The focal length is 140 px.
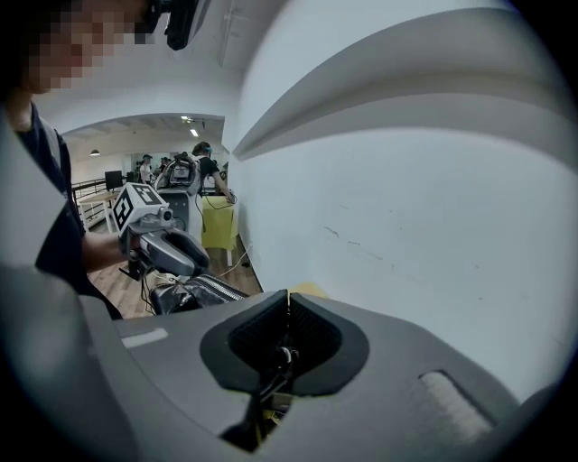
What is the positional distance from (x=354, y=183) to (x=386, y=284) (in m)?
0.303

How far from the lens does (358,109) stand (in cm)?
32.4

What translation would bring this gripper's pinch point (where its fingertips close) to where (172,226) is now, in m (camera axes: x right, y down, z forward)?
(-0.223, -0.054, 0.117)

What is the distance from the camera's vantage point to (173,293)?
0.428ft

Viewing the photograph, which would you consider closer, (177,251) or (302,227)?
(177,251)

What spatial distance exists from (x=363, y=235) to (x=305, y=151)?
455mm

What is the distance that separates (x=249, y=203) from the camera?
156.3cm

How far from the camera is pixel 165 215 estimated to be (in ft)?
0.664

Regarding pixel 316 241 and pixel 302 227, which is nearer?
pixel 316 241

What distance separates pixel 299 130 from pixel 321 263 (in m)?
0.648

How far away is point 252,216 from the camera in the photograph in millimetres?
1479

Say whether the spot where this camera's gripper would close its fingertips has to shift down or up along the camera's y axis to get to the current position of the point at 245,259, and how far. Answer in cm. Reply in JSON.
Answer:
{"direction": "down", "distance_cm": 38.5}

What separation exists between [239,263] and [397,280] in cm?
175.0

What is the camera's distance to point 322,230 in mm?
518

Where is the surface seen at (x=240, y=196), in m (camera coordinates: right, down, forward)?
(-0.763, -0.496, 2.064)

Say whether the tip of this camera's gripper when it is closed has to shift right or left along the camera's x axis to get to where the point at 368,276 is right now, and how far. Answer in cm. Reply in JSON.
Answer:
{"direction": "right", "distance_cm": 23.8}

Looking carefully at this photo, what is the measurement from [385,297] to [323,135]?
23.21 inches

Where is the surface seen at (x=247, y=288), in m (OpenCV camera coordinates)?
(-0.446, 0.648, 1.349)

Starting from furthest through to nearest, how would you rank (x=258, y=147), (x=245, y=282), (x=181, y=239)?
1. (x=245, y=282)
2. (x=258, y=147)
3. (x=181, y=239)

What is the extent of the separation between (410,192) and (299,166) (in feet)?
1.648

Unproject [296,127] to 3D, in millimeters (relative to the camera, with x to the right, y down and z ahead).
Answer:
(41, -529, 628)

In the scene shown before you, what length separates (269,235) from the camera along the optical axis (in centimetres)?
103.1

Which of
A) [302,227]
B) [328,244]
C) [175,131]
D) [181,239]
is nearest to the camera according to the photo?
[181,239]

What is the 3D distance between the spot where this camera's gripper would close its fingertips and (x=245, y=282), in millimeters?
1498

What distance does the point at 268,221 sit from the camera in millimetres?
1039

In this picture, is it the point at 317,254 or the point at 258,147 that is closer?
the point at 317,254

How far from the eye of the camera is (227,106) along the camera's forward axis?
173.9 cm
